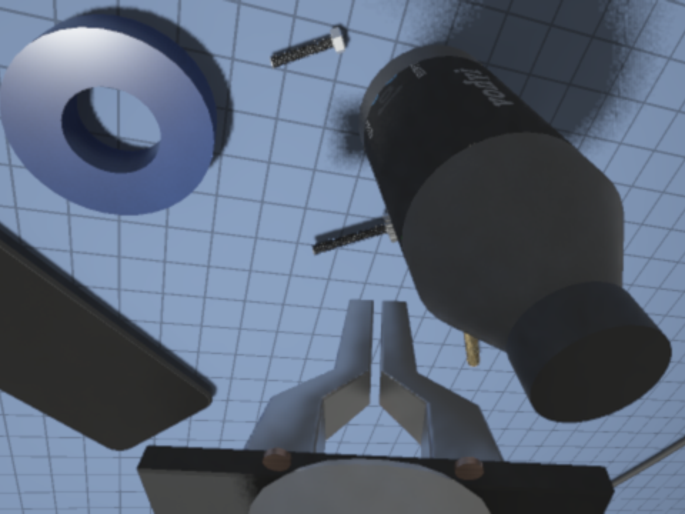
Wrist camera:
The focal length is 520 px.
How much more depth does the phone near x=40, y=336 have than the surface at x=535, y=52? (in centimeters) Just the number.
4.5
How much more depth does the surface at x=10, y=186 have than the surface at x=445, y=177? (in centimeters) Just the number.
8.1
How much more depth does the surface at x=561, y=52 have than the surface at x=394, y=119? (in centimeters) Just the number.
3.5
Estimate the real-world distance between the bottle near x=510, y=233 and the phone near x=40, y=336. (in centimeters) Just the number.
22.7
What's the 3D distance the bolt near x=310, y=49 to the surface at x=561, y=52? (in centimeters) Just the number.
10.1
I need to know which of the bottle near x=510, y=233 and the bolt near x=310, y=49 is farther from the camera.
bolt
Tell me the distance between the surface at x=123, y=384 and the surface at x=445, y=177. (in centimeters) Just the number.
21.9
